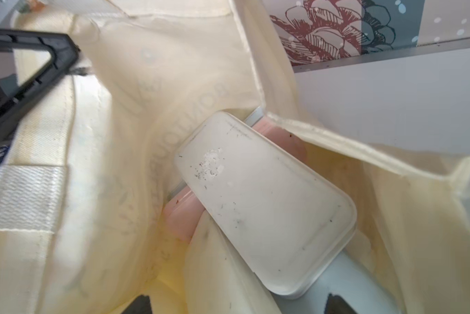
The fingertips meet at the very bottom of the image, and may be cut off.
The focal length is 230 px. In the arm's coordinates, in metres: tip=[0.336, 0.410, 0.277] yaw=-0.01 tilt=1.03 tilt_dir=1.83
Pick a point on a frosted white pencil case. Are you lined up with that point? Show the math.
Frosted white pencil case: at (263, 203)
Spot straight below the gripper: (287, 311)
Offset right in the image ≈ -0.014 m
Offset up in the image ≈ 0.076 m
Image right, in the arm's axes = (cos(yaw), sin(yaw)) = (cos(-0.01), sin(-0.01)) = (1.000, -0.010)
Image up, in the arm's axes = (-sin(yaw), cos(yaw)) = (0.010, 1.000)
Move = offset right × image right + offset up × image up = -0.014 × (1.000, -0.010) + 0.076 × (0.010, 1.000) = (-0.013, 0.076) m
Target = tip + move = (0.336, 0.410) + (-0.013, 0.076) = (0.323, 0.486) m
Length of the move = √((-0.013)² + 0.076²) = 0.077 m
Lined up (within 0.02 m)? 0.077 ≥ 0.02, so no
